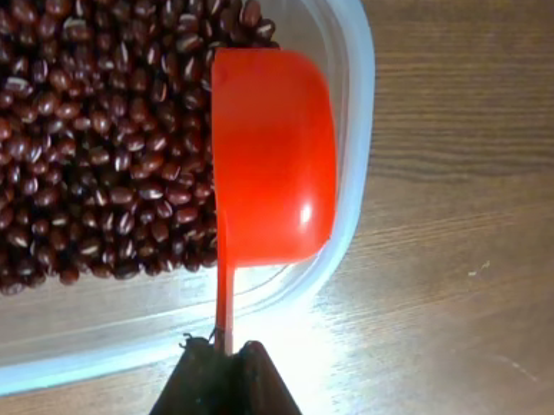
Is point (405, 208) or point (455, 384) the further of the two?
point (455, 384)

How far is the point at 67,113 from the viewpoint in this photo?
0.13m

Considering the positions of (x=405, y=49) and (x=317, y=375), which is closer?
(x=405, y=49)

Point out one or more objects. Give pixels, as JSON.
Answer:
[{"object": "clear container", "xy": [351, 50]}, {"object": "red scoop", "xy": [274, 172]}]

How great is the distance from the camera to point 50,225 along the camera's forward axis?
0.463ft

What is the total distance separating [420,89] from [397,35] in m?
0.03

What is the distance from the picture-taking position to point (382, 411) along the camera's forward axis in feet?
1.04

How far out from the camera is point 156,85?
13.8 centimetres

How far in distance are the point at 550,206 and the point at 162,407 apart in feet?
1.04

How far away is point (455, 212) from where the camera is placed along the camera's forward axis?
0.28 meters

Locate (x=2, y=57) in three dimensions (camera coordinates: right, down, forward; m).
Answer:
(-0.074, -0.040, 0.116)

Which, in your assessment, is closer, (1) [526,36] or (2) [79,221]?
(2) [79,221]

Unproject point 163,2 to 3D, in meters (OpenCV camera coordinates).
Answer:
(-0.034, -0.061, 0.133)

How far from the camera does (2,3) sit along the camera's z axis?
115 millimetres

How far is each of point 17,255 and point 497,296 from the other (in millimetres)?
298

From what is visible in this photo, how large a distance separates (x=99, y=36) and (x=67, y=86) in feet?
0.06

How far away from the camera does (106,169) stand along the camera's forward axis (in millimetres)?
143

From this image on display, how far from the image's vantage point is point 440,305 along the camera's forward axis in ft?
1.00
